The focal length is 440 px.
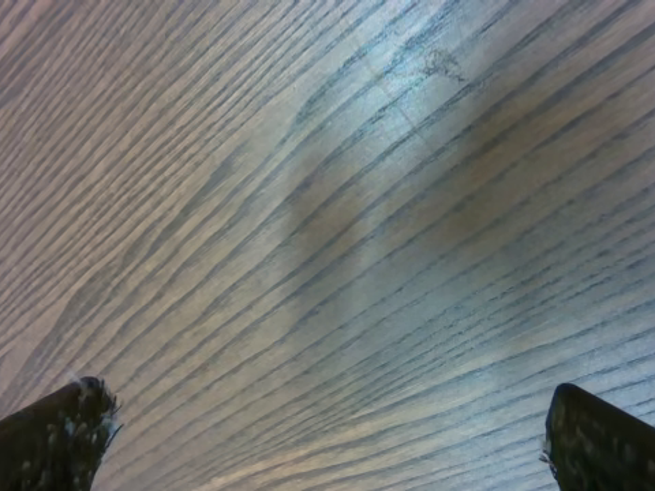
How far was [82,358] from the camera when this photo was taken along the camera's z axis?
231mm

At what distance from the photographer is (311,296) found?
18.1 centimetres

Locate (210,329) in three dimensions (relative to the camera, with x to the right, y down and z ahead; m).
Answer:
(-0.053, 0.038, 0.201)

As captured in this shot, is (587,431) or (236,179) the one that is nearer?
(587,431)

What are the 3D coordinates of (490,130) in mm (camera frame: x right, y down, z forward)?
(53, -38, 143)

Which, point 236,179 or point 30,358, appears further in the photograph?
point 30,358

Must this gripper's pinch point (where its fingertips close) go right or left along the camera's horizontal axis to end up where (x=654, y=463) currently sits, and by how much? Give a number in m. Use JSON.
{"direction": "right", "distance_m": 0.048}

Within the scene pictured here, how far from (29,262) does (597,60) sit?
25.3 cm

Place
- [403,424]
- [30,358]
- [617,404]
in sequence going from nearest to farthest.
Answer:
[617,404], [403,424], [30,358]

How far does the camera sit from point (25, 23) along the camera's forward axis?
0.179 metres

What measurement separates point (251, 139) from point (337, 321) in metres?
0.079

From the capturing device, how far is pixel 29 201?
208 mm

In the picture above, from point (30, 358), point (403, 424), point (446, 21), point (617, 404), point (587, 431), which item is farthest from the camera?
point (30, 358)

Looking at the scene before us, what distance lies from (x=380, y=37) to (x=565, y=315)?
11.6cm

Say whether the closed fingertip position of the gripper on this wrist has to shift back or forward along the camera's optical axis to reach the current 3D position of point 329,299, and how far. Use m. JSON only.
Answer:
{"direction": "forward", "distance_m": 0.085}

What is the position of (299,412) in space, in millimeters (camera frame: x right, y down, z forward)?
(-13, 76, 202)

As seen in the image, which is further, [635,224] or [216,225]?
[216,225]

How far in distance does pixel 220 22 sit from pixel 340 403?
0.159 meters

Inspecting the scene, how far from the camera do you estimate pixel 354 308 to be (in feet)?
0.583

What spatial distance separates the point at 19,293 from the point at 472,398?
0.740 ft

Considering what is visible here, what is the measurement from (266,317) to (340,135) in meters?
0.083

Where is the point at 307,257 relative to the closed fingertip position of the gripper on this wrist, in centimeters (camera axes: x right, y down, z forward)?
(-0.9, -3.0, 8.1)

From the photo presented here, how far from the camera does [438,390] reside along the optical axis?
17.8 cm

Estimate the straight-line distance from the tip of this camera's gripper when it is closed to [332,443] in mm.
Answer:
121

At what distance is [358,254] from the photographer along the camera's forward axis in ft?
0.557

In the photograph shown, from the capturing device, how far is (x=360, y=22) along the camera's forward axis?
5.69 inches

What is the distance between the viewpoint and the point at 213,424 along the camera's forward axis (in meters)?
0.219
